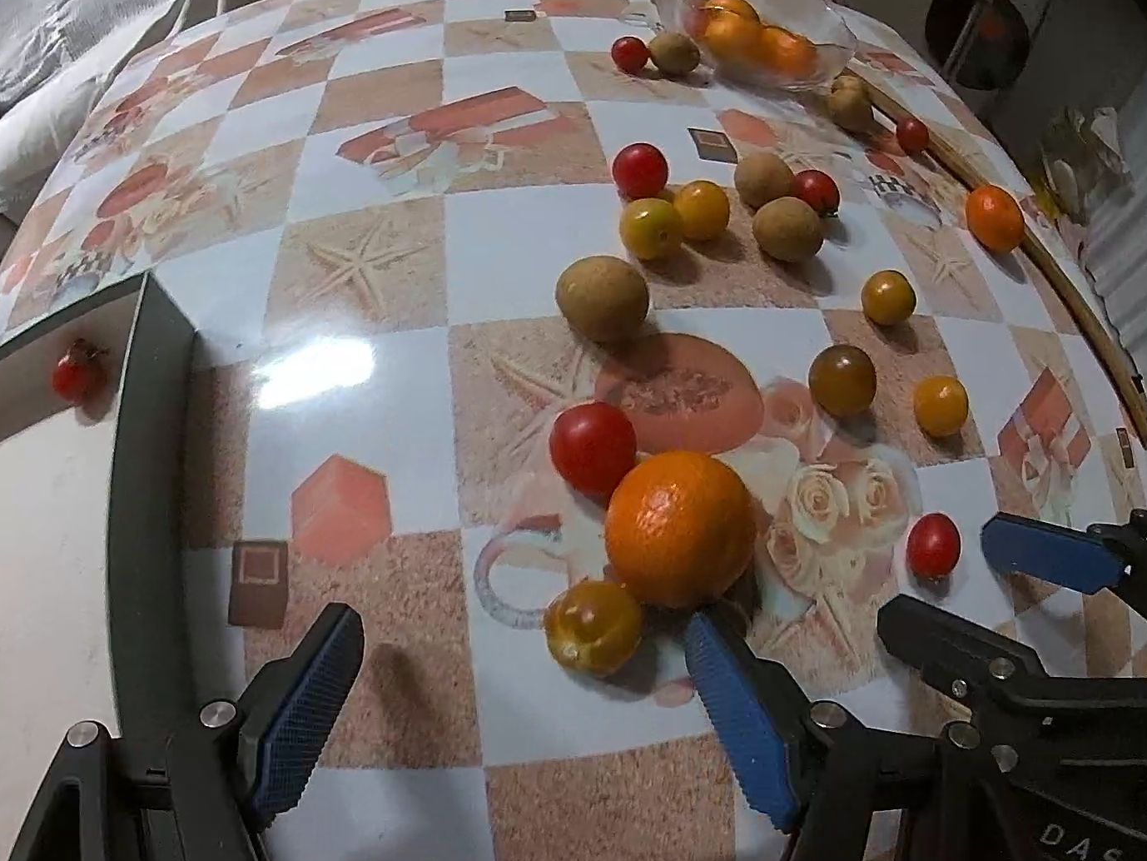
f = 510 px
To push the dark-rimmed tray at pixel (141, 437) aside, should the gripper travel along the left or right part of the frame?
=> Left.
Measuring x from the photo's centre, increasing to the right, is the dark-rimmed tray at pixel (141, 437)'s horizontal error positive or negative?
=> Negative.
